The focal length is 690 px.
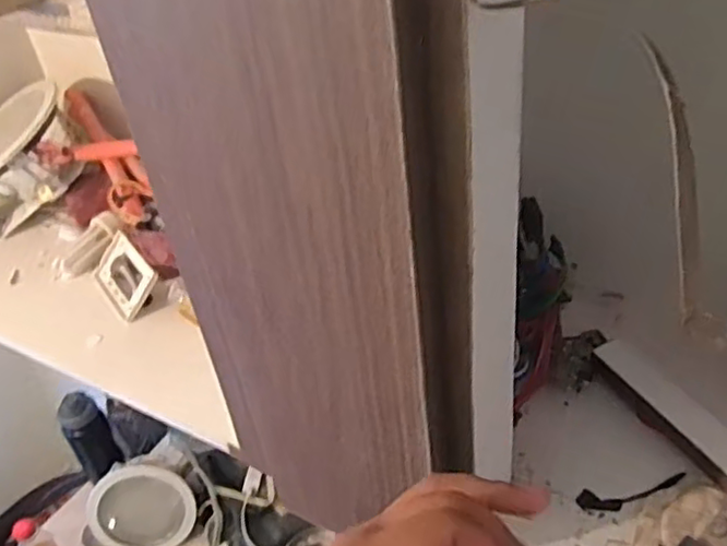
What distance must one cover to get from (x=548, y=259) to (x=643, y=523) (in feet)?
0.877

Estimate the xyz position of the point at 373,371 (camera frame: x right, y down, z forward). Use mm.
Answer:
(6, 61, 418)

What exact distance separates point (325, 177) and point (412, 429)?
17.7 centimetres

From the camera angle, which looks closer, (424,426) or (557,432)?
(424,426)

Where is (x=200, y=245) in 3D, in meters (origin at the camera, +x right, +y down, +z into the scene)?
(-0.106, -0.018, 0.450)

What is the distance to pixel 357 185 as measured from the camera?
1.111 feet

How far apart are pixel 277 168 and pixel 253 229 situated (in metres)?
0.055

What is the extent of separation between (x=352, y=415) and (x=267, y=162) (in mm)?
185

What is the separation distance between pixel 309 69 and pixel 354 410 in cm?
23.0

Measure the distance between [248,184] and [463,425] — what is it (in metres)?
0.197

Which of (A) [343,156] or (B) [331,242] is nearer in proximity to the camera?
(A) [343,156]

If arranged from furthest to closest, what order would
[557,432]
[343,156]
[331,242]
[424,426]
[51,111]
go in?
[51,111]
[557,432]
[424,426]
[331,242]
[343,156]

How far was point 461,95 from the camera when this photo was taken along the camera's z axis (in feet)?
0.999

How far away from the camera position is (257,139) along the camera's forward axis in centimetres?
35.7

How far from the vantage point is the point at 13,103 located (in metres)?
1.004

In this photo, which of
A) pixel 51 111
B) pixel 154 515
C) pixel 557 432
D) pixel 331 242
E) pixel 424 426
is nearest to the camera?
pixel 331 242

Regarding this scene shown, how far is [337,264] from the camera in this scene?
0.380 m

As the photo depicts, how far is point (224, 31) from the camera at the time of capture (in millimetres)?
329

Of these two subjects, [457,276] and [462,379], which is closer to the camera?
[457,276]

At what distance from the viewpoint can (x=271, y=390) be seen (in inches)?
19.73

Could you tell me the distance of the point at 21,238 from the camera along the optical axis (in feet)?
3.256

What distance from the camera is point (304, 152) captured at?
0.344 m

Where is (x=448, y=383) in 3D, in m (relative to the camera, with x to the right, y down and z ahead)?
(0.051, 0.066, 0.407)
